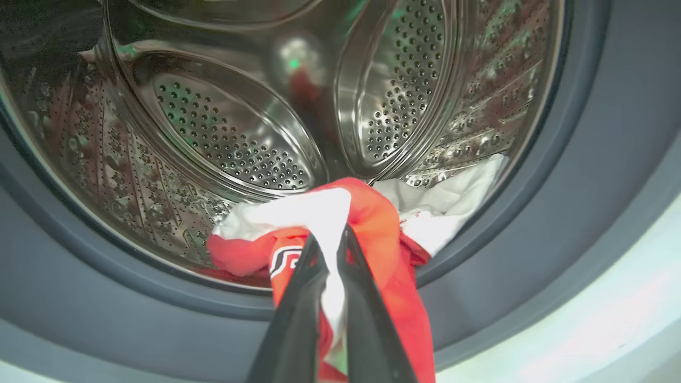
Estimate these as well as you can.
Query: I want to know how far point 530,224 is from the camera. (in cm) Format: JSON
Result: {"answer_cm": 15.9}
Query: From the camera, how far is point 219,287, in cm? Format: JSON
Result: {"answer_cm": 20.7}
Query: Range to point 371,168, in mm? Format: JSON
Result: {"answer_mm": 470}
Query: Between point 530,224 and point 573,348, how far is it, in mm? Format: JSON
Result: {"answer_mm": 102}
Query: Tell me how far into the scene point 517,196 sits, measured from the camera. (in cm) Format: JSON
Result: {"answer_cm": 17.2}
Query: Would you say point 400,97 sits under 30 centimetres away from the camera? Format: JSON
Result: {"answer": false}
